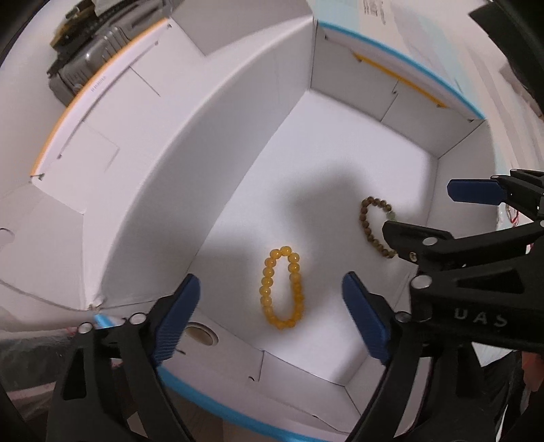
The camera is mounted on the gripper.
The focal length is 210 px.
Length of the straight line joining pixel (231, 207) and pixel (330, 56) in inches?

8.3

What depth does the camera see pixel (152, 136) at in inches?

9.4

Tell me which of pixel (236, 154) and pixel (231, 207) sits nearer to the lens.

pixel (236, 154)

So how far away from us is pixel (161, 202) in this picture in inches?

5.0

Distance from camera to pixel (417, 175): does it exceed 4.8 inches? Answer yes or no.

yes

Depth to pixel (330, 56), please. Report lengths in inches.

6.9

